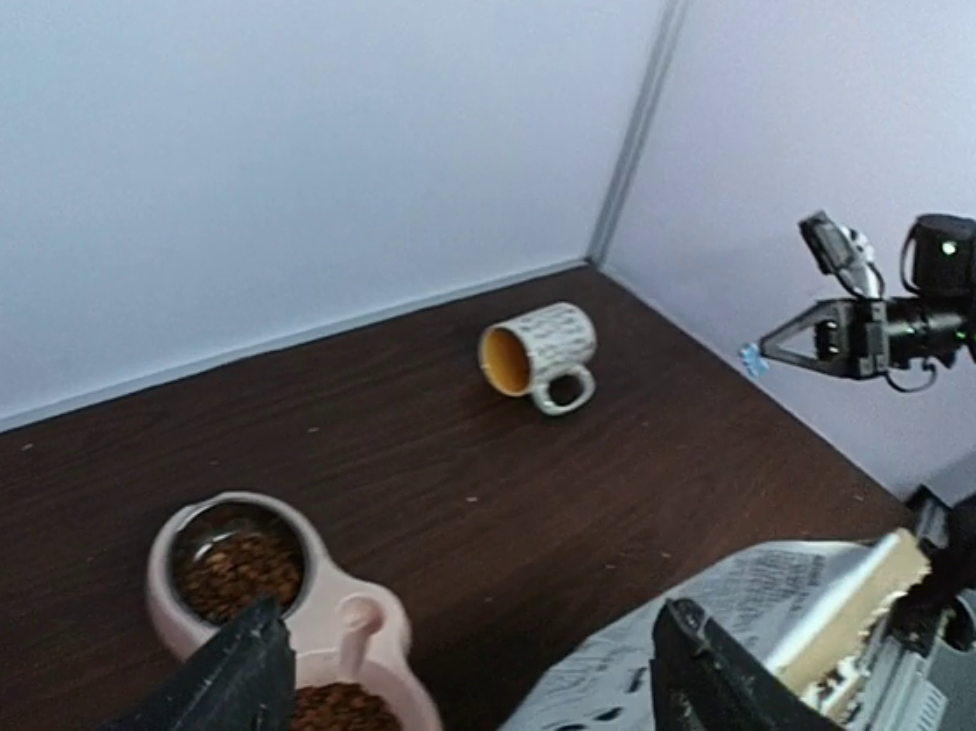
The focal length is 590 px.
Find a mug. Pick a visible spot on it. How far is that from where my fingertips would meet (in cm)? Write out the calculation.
Where the fingertips would meet: pixel (474, 634), depth: about 9.3 cm
Mug: pixel (547, 344), depth: about 66.8 cm
Ahead = object depth - fingertip depth = 66.8 - 9.3 = 57.5 cm
Right of the fingertips: about 8.9 cm
Down from the fingertips: about -3.5 cm
Distance = sqrt(ahead^2 + right^2 + down^2) = sqrt(57.5^2 + 8.9^2 + (-3.5)^2) = 58.3 cm
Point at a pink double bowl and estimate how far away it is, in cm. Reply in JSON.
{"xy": [349, 626], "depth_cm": 38.9}
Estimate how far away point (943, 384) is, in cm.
64.9
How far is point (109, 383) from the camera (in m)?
0.578
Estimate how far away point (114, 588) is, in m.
0.397
